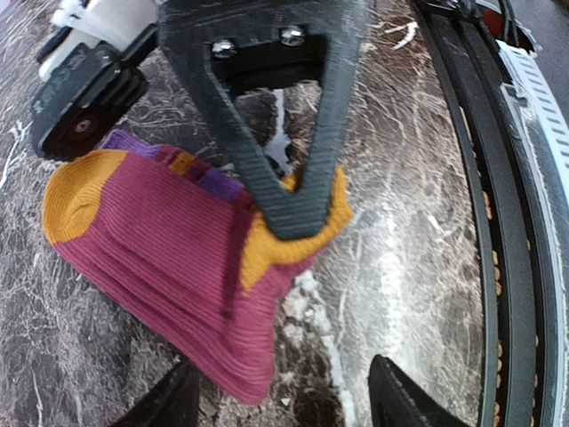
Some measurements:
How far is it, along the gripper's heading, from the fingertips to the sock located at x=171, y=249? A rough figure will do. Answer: 2 inches.
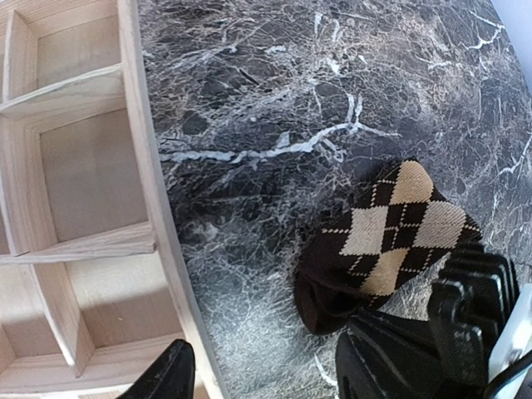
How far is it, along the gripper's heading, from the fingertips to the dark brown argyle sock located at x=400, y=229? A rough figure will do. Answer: 4 inches.
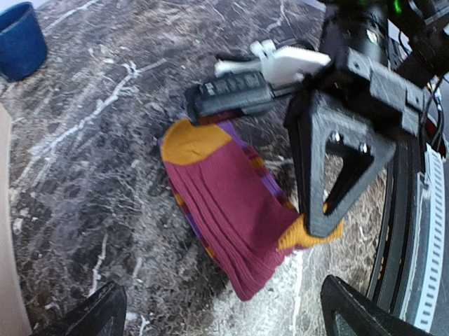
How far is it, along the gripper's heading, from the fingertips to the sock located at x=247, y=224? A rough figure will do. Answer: 3 inches.
